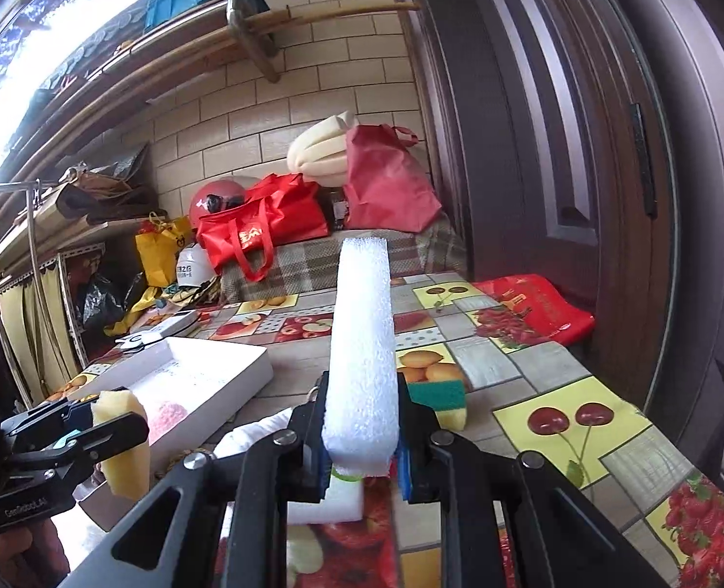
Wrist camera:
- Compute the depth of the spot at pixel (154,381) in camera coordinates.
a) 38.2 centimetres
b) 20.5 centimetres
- a
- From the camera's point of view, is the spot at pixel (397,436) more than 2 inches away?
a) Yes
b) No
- a
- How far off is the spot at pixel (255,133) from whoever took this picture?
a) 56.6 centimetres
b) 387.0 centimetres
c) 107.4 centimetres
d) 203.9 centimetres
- c
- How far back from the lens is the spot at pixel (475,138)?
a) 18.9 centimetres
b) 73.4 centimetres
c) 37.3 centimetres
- b
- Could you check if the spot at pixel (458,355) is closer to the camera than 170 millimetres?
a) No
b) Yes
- a
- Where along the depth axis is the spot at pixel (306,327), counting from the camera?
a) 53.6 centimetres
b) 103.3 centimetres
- a
